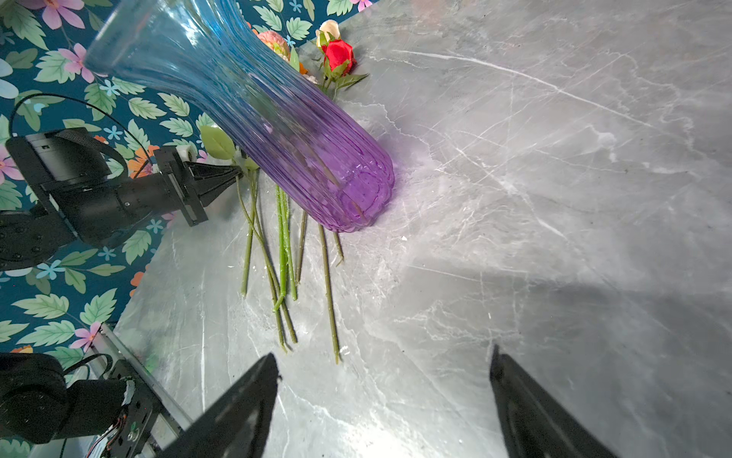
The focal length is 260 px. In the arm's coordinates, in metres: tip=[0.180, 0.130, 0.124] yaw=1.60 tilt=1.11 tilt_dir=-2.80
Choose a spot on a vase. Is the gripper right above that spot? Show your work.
Vase: pixel (186, 48)
Going straight down, the gripper lands at: (469, 377)
Offset right in the picture ~ -0.081 m
Offset up in the picture ~ 0.153 m
Picture right, in the arm's axes = (cos(yaw), sin(yaw)) = (cos(1.60), sin(1.60)) = (-0.029, 1.000)
Picture up, in the arm's axes = (-sin(yaw), cos(yaw)) = (-1.000, -0.029)
Move = offset right * picture right + offset up * picture up = -0.081 * (-0.029, 1.000) + 0.153 * (-1.000, -0.029) = (-0.151, -0.085) m
Target = tip + move = (0.180, 0.130) + (-0.151, -0.085) = (0.029, 0.045) m
Distance to move = sqrt((-0.151)**2 + (-0.085)**2) = 0.173 m
Lined up (within 0.02 m)? 0.173 >= 0.02, so no
